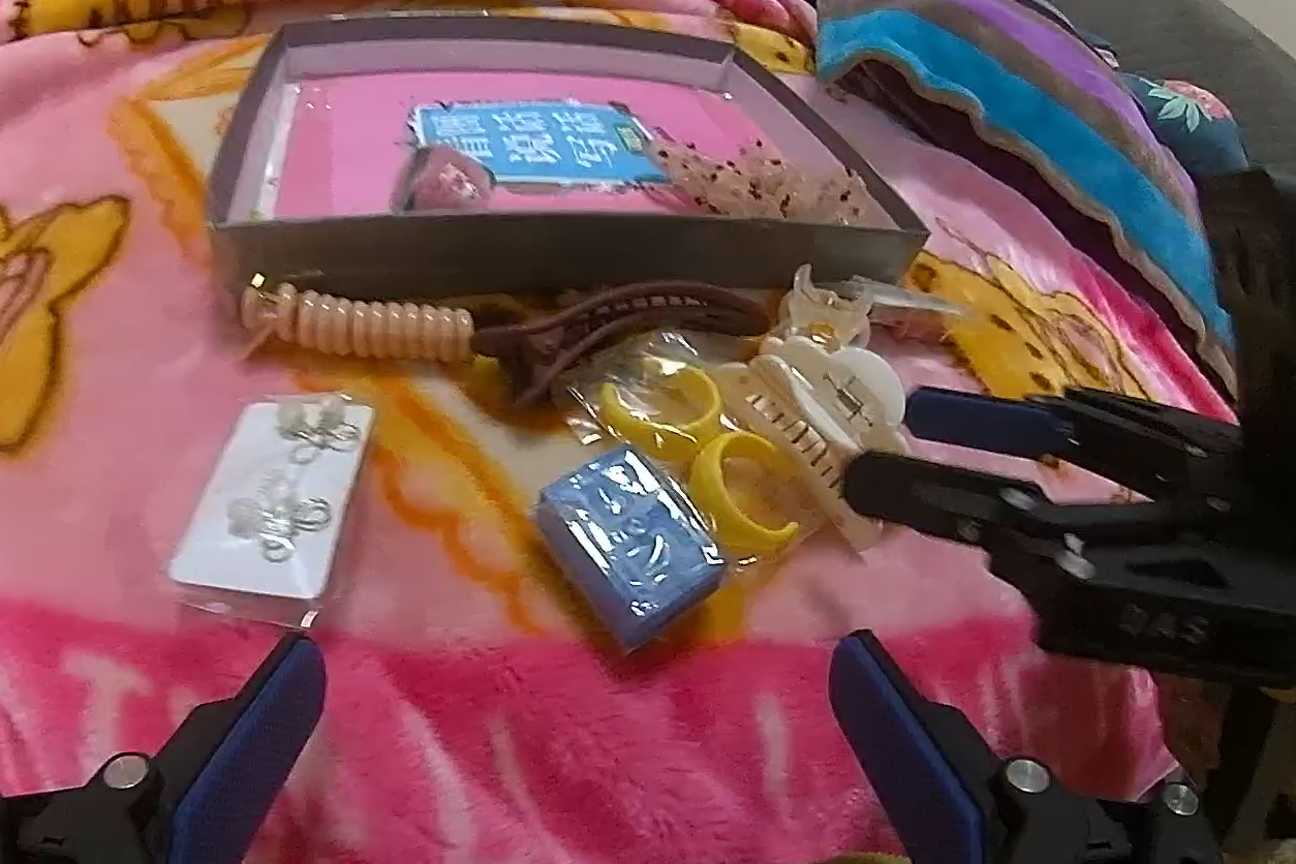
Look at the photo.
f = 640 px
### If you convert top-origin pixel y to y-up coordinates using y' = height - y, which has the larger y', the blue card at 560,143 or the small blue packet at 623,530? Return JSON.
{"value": "the blue card"}

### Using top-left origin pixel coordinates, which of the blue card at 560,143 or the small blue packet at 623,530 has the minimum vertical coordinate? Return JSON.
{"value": "the blue card"}

